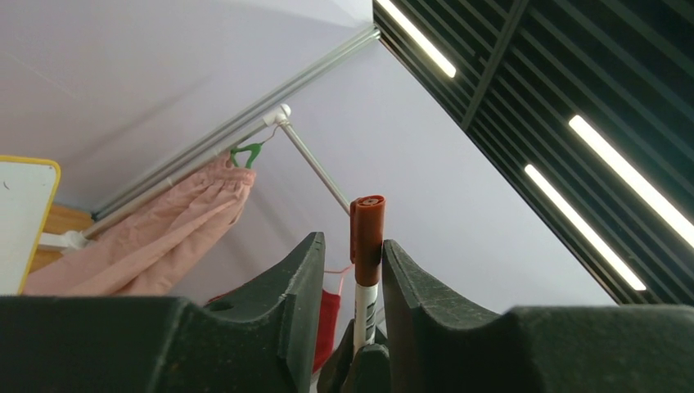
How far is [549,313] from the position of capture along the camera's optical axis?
33mm

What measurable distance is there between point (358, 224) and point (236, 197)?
1.631 ft

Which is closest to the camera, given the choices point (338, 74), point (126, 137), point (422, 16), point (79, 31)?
point (79, 31)

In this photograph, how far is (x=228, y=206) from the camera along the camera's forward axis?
58.2cm

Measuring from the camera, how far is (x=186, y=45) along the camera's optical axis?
28.14 inches

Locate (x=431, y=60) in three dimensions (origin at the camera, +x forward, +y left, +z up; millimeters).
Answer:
(2889, -644, 1141)

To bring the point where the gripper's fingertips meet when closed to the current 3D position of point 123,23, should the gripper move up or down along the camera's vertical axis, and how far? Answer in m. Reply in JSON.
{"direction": "up", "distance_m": 0.326}

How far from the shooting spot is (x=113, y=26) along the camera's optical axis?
23.68 inches

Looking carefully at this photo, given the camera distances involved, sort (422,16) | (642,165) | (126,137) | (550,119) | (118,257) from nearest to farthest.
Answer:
(118,257), (126,137), (642,165), (550,119), (422,16)

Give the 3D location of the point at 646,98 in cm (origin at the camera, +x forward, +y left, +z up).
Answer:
(156.6, -131.8, 45.5)

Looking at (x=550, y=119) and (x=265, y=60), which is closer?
(x=265, y=60)

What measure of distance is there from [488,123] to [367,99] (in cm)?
212.3

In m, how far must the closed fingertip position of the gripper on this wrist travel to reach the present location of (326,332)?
0.542

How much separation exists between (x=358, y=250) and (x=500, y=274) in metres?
0.799

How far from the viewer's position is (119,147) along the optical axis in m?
0.826

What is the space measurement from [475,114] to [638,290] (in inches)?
68.06

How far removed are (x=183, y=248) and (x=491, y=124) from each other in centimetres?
270.3

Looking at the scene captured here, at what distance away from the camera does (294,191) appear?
3.012 feet

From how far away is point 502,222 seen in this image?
34.26 inches

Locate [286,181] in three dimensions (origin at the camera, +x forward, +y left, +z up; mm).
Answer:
(926, 176, 49)

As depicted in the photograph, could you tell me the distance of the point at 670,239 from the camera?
1955 mm

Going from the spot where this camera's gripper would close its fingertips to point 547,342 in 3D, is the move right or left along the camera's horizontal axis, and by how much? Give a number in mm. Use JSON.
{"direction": "right", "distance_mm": 18}

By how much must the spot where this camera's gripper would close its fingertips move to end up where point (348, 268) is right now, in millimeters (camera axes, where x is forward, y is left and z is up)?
(662, 11, -139)

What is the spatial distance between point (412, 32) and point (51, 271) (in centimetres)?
287.4

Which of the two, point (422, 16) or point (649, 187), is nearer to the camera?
point (649, 187)

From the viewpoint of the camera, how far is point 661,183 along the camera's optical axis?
177.9 cm

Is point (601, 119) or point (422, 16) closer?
point (601, 119)
